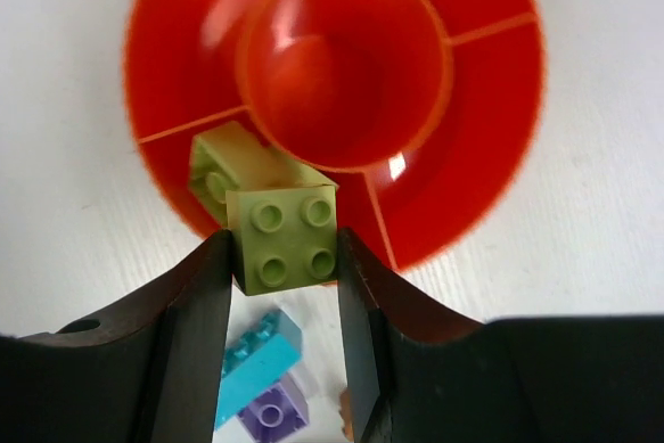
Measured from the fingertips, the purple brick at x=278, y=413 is 14.9 centimeters away.
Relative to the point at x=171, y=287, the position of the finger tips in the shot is higher.
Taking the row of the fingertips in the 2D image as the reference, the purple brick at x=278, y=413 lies below it.
